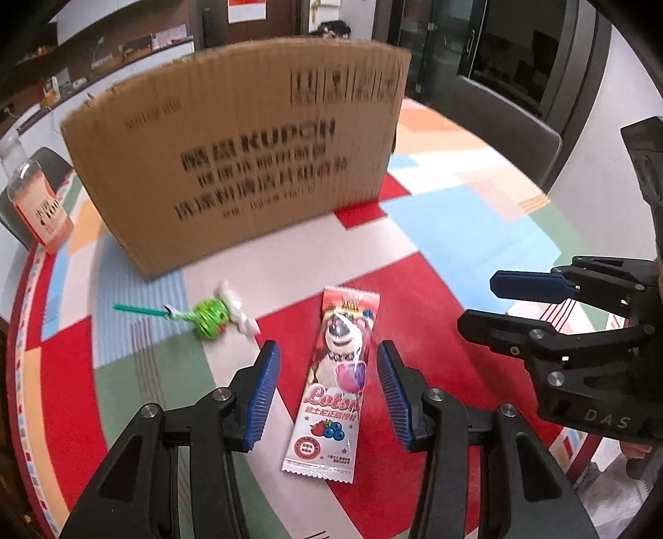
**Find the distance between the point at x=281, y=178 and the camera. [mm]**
168

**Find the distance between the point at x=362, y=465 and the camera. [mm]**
120

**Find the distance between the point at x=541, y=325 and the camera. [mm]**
76

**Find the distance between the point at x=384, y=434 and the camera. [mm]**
131

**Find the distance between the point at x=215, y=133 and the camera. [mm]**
117

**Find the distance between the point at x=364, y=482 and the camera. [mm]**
114

